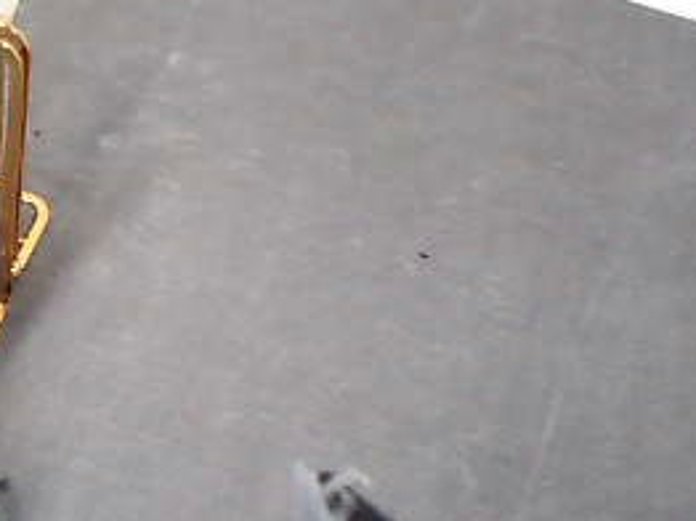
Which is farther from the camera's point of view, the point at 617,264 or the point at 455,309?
the point at 617,264

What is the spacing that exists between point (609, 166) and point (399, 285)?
0.18 metres

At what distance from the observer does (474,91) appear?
2.492 feet

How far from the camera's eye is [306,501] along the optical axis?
1.810 ft

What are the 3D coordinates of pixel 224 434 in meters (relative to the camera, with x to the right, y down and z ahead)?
(-0.058, 0.082, 0.559)

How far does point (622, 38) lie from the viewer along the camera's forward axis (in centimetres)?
83.5

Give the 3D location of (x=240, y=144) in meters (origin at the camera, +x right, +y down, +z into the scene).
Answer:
(-0.061, -0.066, 0.677)

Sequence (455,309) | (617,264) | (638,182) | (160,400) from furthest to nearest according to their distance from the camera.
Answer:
(638,182) → (617,264) → (455,309) → (160,400)

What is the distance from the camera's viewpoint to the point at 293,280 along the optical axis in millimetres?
628

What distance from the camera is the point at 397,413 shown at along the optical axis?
59.5 cm

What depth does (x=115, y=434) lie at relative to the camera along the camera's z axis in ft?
1.78

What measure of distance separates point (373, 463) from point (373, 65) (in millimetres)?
279

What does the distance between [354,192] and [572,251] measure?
0.414ft

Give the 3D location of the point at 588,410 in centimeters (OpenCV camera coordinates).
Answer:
(12.0, 7.6, 63.0)

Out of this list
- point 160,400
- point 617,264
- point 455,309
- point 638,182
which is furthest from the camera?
point 638,182

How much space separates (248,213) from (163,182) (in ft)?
0.16

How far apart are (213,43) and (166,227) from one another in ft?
0.49

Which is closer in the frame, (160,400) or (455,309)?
(160,400)

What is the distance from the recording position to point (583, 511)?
591 millimetres

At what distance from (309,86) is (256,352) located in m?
0.20

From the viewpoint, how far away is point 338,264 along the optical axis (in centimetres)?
64.3

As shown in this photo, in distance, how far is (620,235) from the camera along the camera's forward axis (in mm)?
714
